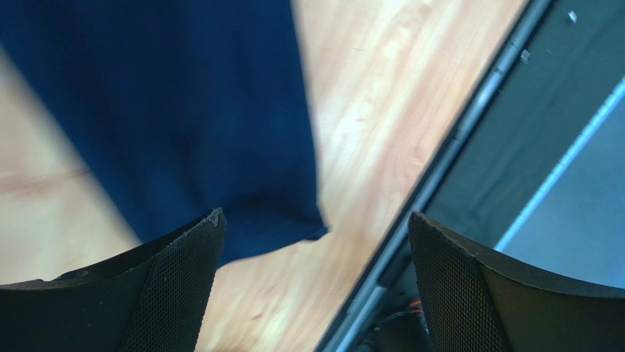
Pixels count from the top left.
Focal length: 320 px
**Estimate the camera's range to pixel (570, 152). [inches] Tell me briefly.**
Close to 12.5 in.

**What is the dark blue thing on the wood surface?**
It looks like a piece of cloth.

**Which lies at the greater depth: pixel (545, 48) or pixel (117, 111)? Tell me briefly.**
Pixel (545, 48) sits farther back.

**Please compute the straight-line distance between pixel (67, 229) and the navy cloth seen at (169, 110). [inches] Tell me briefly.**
Just about 4.7 in.

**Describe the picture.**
A dark blue cloth lies on a light wooden surface between two black gripper fingers, with a dark edge and a greyish-blue area to the right.

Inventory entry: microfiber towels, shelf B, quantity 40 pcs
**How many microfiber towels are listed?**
40 pcs

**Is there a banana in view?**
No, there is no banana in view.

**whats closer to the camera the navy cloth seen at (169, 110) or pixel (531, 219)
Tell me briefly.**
I'd say the navy cloth seen at (169, 110).

